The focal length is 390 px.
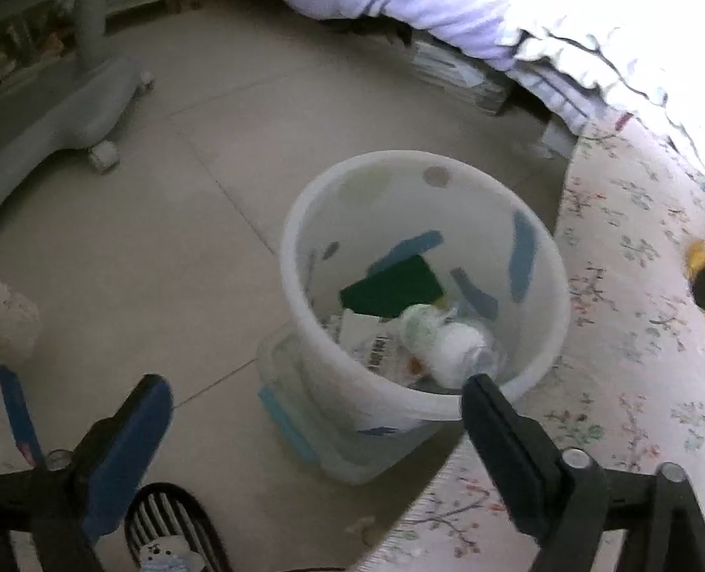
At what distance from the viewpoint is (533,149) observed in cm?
85.8

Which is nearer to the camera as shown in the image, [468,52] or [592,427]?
[592,427]

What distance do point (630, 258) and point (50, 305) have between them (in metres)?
0.742

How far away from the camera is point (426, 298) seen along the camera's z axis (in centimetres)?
32.6

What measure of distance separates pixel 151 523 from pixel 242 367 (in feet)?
0.788

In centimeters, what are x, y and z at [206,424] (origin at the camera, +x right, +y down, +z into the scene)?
(-18.3, 17.8, 44.6)

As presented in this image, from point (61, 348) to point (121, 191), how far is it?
0.317 metres

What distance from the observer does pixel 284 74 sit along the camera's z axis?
2.875 ft

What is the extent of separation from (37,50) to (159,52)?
53.0 centimetres

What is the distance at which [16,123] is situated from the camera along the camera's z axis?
53.2cm

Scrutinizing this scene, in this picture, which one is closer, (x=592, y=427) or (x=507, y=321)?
(x=592, y=427)

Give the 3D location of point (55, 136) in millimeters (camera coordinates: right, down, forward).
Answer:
(-587, -297, 561)

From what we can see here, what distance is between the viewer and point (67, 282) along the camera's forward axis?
50.7 cm

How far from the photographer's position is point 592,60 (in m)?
0.402

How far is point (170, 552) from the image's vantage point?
11.70 inches

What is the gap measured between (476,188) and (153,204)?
0.559 m

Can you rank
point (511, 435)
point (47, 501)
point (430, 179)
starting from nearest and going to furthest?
point (47, 501)
point (511, 435)
point (430, 179)

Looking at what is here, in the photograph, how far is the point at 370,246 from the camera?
351mm

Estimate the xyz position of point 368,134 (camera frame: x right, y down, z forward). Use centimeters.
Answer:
(3.9, -32.1, 77.9)

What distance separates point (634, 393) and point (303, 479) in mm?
372

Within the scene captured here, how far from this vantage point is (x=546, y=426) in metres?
0.187

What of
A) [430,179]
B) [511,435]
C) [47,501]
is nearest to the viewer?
[47,501]

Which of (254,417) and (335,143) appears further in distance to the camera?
(335,143)
